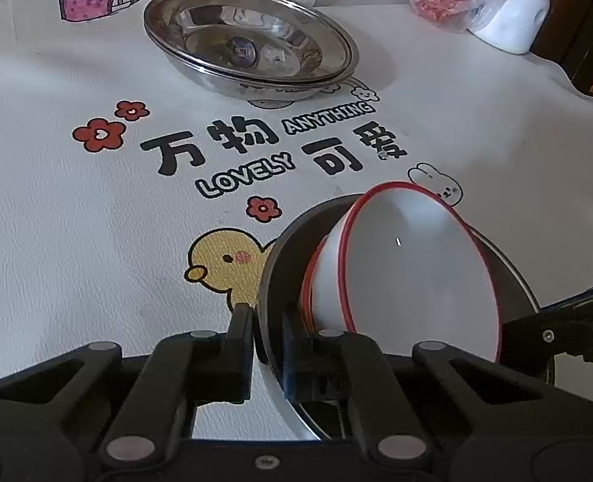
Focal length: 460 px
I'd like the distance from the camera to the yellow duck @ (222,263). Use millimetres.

219 mm

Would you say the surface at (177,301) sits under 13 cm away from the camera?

No

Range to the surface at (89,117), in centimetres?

25.6 cm

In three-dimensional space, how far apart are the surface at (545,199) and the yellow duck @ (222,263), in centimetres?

26.8 cm

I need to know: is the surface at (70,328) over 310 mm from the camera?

No

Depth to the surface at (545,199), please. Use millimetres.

335 mm

